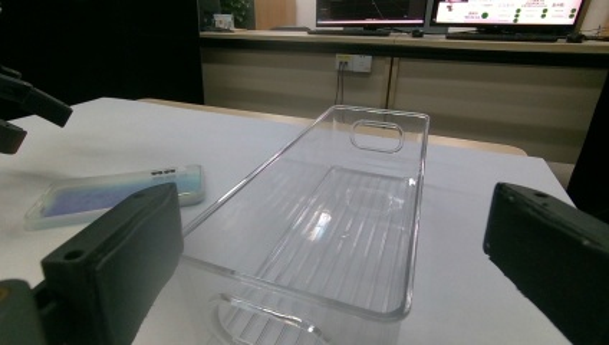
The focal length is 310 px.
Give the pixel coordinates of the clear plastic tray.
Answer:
(338, 209)

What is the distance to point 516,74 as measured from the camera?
1276 mm

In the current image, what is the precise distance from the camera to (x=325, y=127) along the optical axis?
31.2 centimetres

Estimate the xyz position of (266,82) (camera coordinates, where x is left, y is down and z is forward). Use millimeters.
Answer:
(196, -479, 1651)

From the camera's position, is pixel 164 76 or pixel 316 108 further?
pixel 316 108

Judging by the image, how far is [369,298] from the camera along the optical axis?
0.201m

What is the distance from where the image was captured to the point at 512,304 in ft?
0.645

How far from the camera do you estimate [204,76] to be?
176.5cm

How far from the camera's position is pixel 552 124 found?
1.312 m

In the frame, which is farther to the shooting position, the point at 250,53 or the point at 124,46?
the point at 250,53

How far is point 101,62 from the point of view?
1109mm

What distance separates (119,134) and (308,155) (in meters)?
0.337

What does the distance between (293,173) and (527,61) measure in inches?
41.75

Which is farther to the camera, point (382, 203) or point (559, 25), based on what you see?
point (559, 25)

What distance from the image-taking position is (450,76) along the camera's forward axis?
136.6cm

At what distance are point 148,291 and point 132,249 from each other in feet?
0.046

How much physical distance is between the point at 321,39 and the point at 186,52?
2.002 ft

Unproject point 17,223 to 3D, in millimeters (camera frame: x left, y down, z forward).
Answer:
(248, 44, 269)

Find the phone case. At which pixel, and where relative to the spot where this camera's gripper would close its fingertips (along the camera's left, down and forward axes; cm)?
(108, 194), offset (20.4, 1.3, 19.7)
